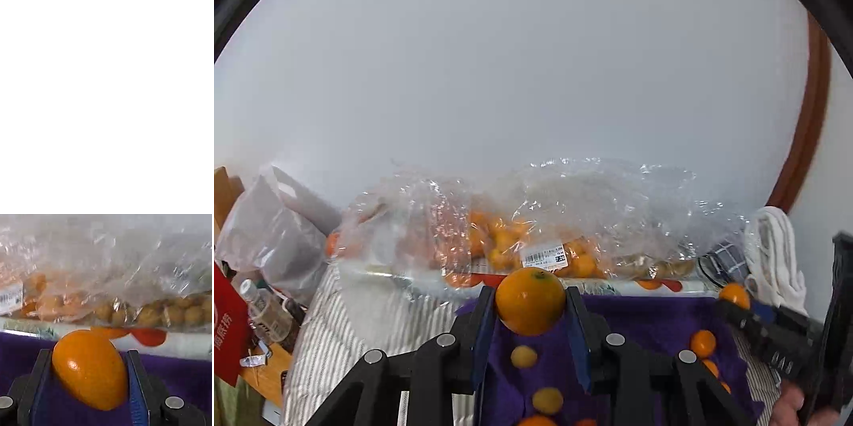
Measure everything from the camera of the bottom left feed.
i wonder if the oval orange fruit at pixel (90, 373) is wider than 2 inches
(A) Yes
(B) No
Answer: B
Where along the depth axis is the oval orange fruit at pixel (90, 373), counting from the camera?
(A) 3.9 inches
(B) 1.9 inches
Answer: A
